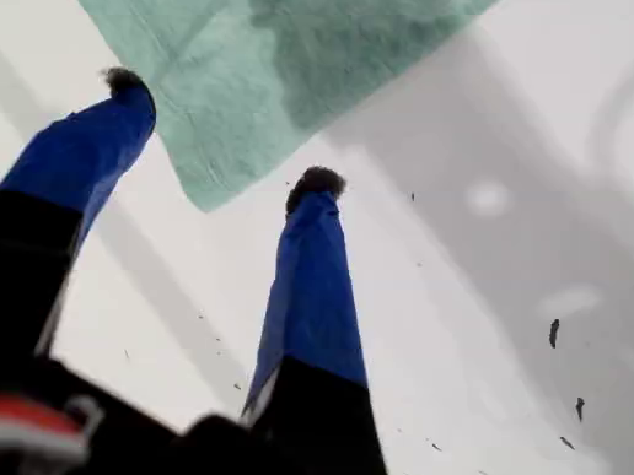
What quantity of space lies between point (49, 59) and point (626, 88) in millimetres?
225

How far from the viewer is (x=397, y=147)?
0.207 meters

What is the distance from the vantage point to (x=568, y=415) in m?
0.220

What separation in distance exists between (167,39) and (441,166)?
0.115 metres

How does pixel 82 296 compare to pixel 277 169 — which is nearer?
pixel 277 169

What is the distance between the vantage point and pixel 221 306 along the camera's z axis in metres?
0.281

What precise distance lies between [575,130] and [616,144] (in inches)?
0.44

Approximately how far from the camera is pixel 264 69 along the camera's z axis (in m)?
0.215

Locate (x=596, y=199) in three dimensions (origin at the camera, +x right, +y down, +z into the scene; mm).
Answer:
(83, -11, 184)

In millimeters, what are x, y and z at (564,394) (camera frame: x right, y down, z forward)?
(86, 55, 217)

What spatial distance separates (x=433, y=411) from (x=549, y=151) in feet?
0.388

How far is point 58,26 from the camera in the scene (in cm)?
25.1

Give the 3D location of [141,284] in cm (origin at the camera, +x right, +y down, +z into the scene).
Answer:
(-8.8, 2.3, 29.9)

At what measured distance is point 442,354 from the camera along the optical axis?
235 millimetres

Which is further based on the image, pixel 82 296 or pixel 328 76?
pixel 82 296

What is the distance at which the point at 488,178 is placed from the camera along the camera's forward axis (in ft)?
0.648

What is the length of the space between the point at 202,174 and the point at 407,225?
9.0 centimetres

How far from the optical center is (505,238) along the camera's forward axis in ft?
0.667

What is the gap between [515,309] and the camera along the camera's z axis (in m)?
0.212

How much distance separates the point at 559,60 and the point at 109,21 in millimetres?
168
